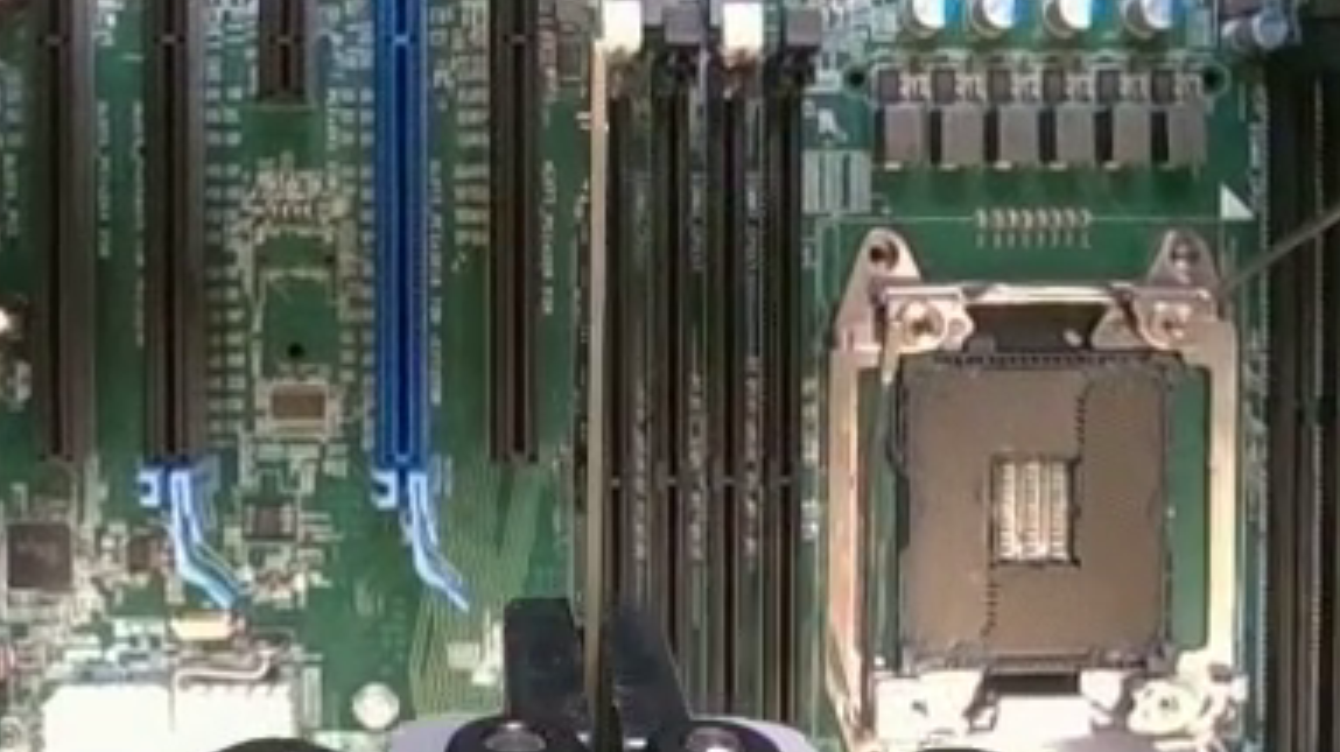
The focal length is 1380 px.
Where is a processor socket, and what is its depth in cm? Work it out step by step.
Pixel: (1037, 512)
Edges: (834, 510), (1236, 510)
Size in pixels = 1236 - 834 = 402 px
Real size ≈ 7.5 cm
Distance = focal length * real size / size in pixels = 1380 * 7.5 / 402 = 25.7 cm
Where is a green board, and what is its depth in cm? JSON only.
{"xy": [257, 351], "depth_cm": 24.9}
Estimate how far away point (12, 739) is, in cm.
24.8
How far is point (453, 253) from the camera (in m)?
0.249
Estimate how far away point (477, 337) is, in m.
0.249
